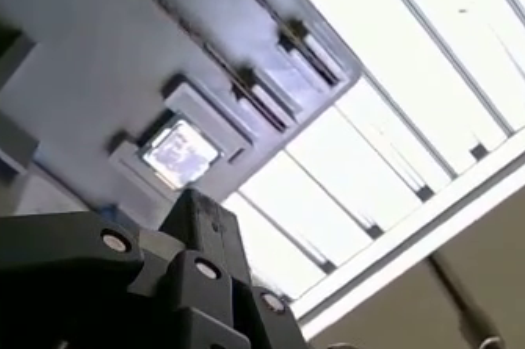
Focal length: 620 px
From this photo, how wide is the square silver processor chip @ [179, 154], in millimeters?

36 millimeters or so.

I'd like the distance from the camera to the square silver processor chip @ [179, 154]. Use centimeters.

Roughly 35.5 centimeters from the viewpoint.

